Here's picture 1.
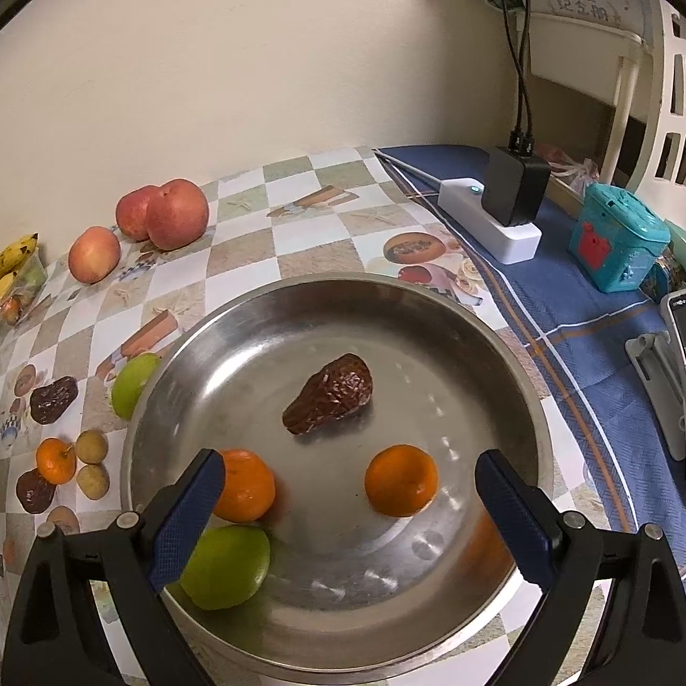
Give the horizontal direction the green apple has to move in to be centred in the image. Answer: right
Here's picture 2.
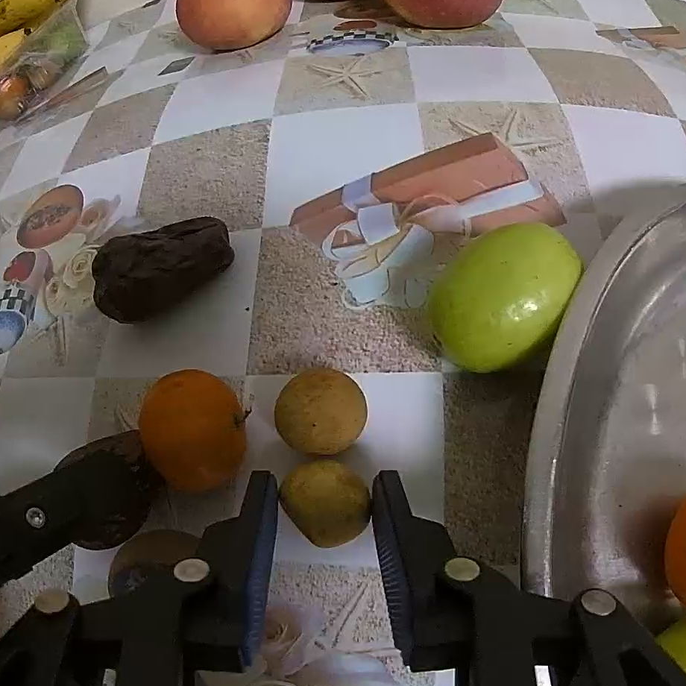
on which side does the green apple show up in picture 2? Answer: right
